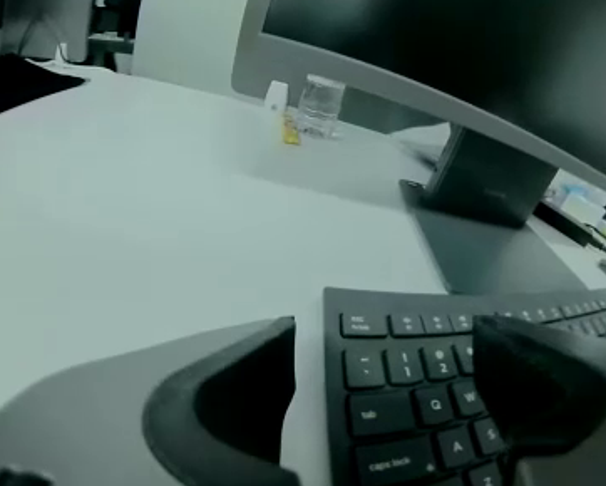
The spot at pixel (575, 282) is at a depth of 18.3 cm.
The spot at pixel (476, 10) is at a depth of 9.0 cm.
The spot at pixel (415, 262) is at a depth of 19.7 cm.
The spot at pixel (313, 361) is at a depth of 13.1 cm.
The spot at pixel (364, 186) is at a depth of 29.1 cm.
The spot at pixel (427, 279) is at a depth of 18.3 cm.
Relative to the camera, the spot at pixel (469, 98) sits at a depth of 12.4 cm.
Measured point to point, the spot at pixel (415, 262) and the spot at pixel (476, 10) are 19.5 cm apart.
